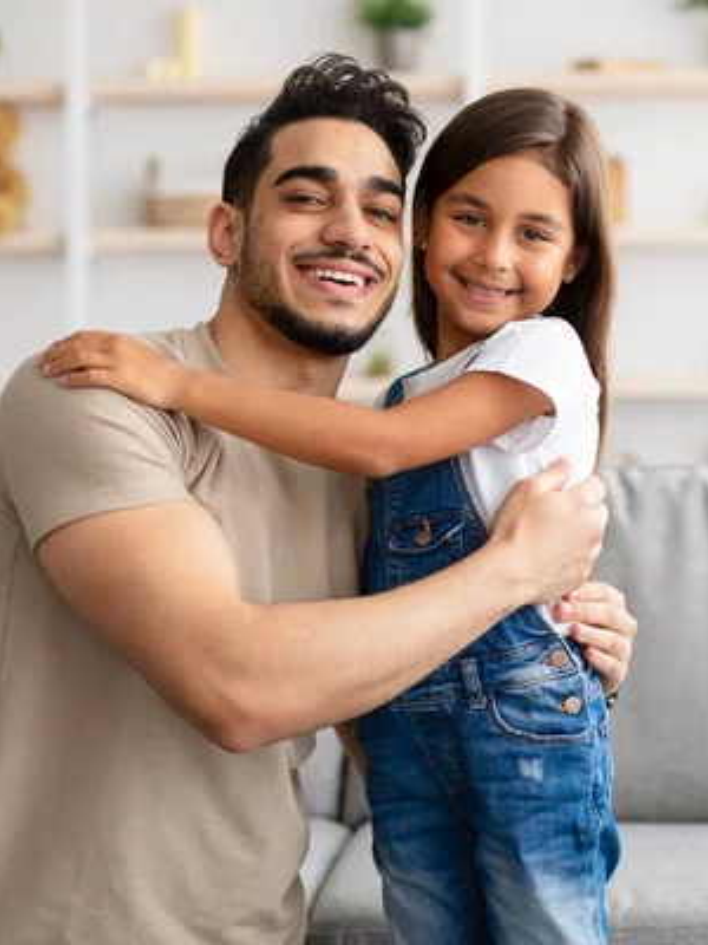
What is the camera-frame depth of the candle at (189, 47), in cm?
573.0
